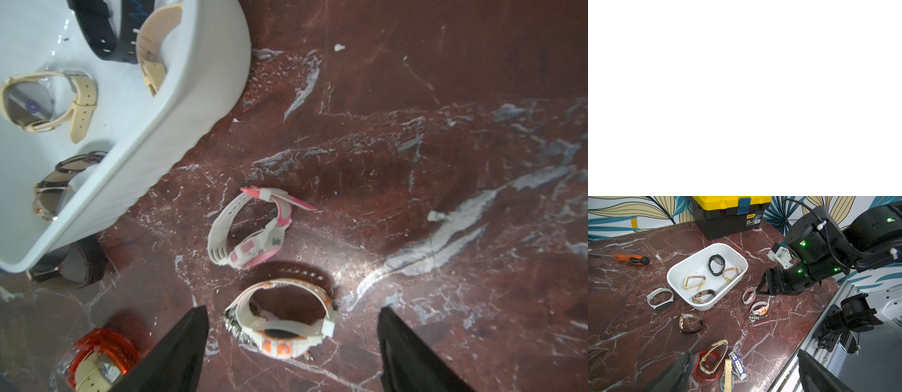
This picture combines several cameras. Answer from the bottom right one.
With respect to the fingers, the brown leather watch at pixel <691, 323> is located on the left.
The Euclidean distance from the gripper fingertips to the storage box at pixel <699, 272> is 38.3 cm.
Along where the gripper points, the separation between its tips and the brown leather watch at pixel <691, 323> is 19.2 cm.
